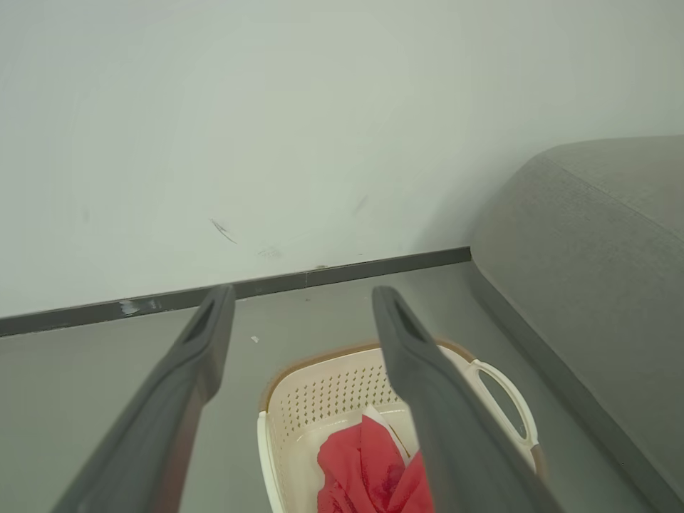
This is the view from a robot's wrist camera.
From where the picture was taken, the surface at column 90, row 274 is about 55.5 cm away.
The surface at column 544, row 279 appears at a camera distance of 53.1 cm.
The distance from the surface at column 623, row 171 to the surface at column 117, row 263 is 76.8 cm.
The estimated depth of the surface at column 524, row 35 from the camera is 53.3 cm.
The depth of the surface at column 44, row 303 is 55.8 cm.
